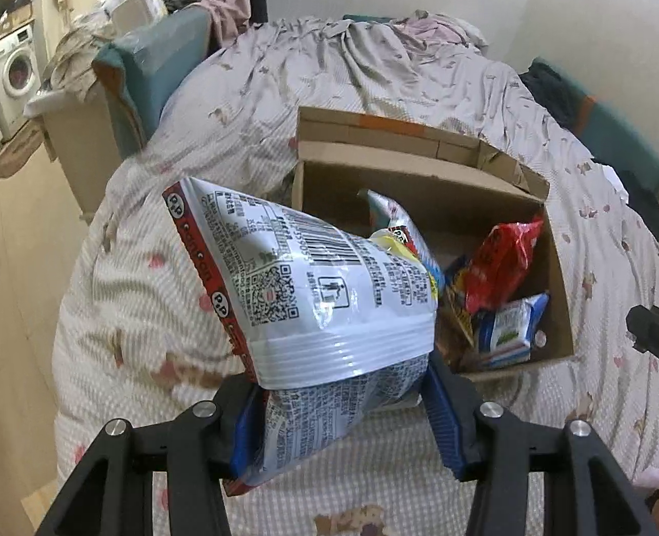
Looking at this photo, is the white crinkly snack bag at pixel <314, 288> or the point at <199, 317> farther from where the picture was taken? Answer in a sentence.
Between the white crinkly snack bag at pixel <314, 288> and the point at <199, 317>, the more distant from the lens is the point at <199, 317>.
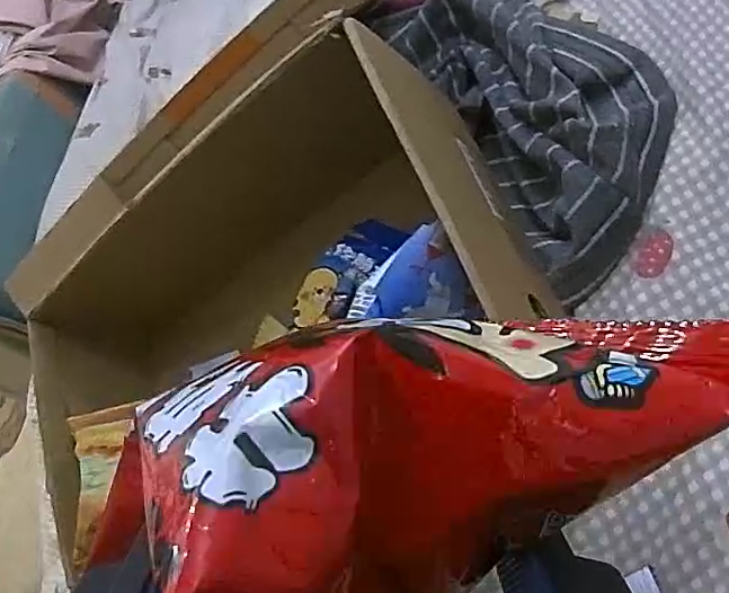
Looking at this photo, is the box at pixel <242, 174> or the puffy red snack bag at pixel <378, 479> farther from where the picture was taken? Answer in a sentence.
Between the box at pixel <242, 174> and the puffy red snack bag at pixel <378, 479>, the more distant from the lens is the box.
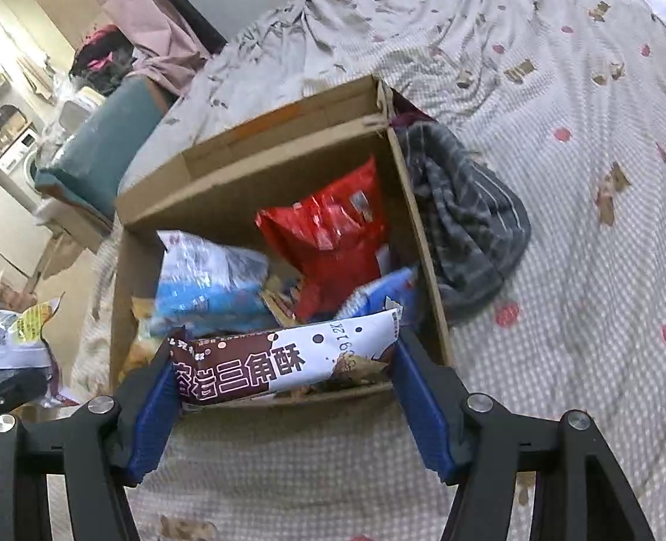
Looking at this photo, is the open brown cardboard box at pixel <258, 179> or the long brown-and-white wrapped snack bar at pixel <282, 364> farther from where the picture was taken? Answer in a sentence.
Between the open brown cardboard box at pixel <258, 179> and the long brown-and-white wrapped snack bar at pixel <282, 364>, the more distant from the lens is the open brown cardboard box.
